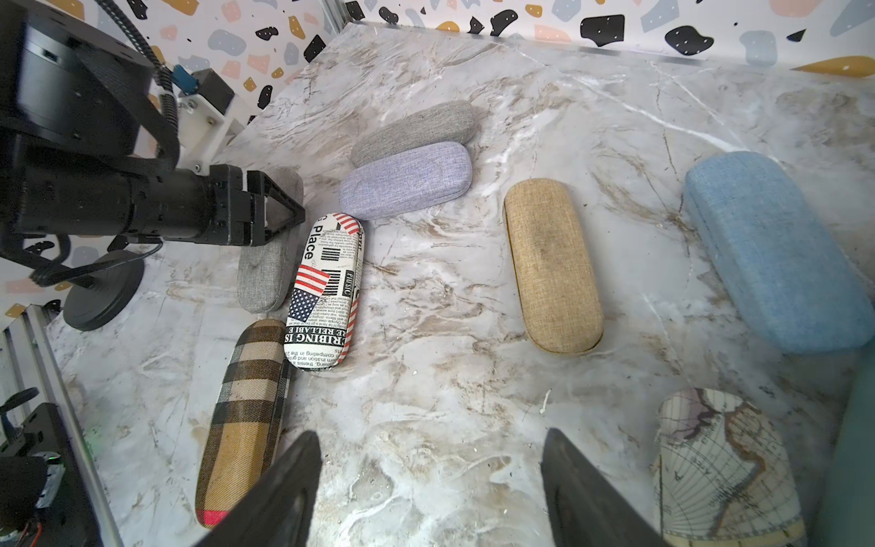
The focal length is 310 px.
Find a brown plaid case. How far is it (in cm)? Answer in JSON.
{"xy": [246, 412], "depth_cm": 26.0}
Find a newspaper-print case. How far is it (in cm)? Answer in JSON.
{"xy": [326, 293], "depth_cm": 30.5}
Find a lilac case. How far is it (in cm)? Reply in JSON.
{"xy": [408, 180], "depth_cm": 34.1}
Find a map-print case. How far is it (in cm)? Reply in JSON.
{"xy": [719, 468], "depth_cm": 17.0}
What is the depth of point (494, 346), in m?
0.27
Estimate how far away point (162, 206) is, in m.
0.24
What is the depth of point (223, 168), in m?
0.27
